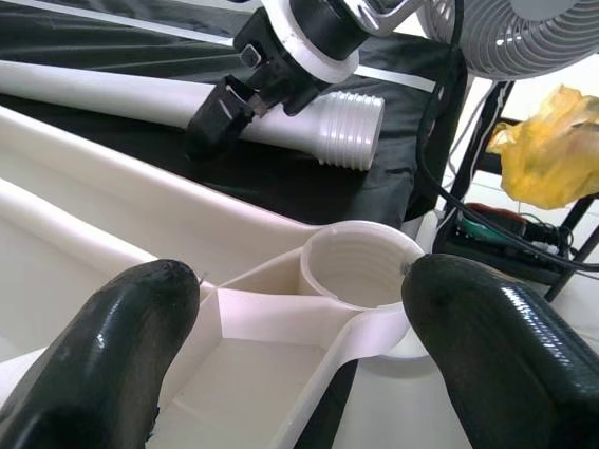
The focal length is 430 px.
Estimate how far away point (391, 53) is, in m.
0.475
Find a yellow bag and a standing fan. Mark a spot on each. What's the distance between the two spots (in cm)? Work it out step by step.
Yellow bag: at (553, 147), depth: about 76.4 cm
Standing fan: at (515, 32), depth: about 37.1 cm
Difference in the image plane: about 29.8 cm
Depth difference = 76.4 - 37.1 = 39.3 cm
Total distance = sqrt(difference in the image plane^2 + depth difference^2) = sqrt(29.8^2 + 39.3^2) = 49.3 cm
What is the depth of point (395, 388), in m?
0.881
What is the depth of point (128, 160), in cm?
26.1
